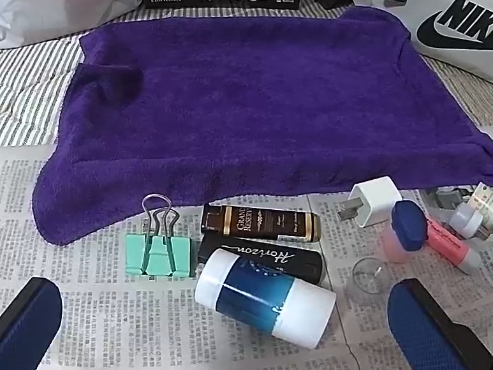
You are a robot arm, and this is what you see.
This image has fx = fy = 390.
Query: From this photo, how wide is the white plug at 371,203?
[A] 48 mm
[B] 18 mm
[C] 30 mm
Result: [C]
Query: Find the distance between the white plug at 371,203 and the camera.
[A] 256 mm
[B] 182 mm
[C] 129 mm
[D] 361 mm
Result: [A]
